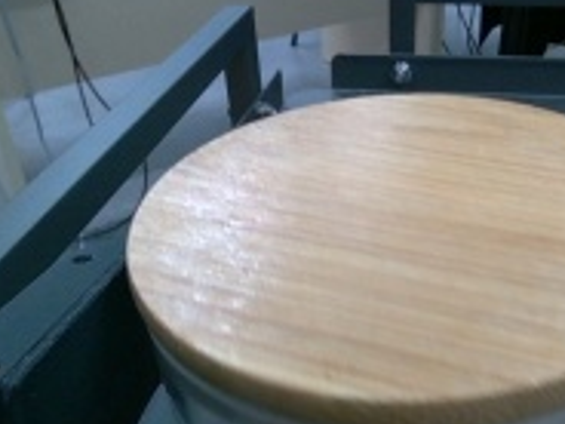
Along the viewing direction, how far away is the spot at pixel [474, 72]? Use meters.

about 0.297 m

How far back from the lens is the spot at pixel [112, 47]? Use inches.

about 60.2 in

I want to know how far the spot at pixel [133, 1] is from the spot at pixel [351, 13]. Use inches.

about 21.6 in

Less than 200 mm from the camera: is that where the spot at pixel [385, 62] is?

no

